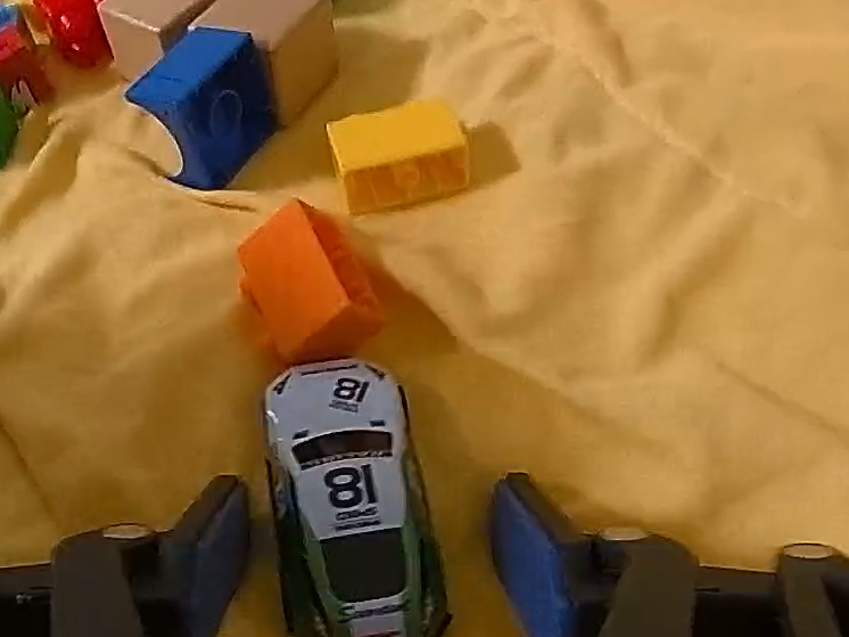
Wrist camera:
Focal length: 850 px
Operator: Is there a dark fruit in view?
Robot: No.
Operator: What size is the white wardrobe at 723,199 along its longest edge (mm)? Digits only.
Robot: Not found.
